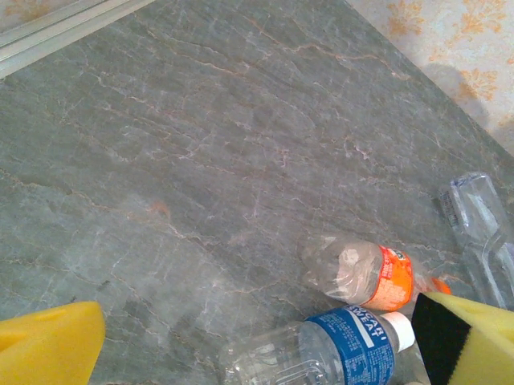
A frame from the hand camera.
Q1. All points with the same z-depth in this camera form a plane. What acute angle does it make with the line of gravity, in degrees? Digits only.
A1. 61

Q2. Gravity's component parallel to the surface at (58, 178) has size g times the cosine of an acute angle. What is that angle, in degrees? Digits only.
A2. 90

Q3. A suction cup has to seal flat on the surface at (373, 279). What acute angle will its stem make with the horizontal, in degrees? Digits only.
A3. 67

